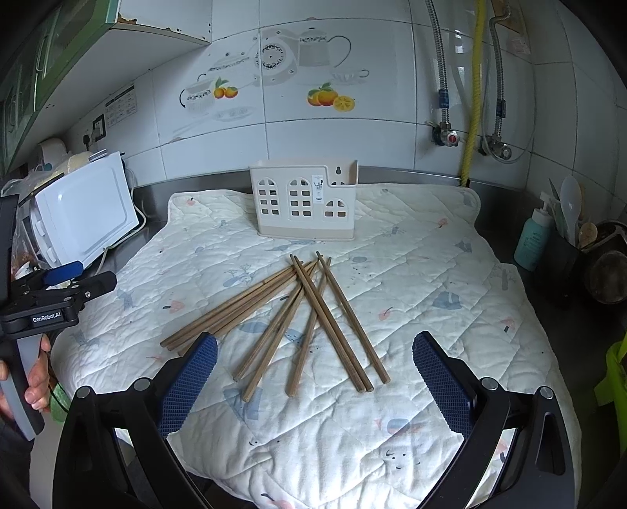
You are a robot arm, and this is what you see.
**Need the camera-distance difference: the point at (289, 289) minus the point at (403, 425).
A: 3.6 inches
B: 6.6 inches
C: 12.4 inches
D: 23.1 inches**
B

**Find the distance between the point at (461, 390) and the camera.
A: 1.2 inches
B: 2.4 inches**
B

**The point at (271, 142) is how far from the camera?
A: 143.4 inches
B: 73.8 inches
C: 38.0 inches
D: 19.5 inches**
D

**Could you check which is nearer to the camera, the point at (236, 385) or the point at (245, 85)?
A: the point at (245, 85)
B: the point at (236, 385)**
B

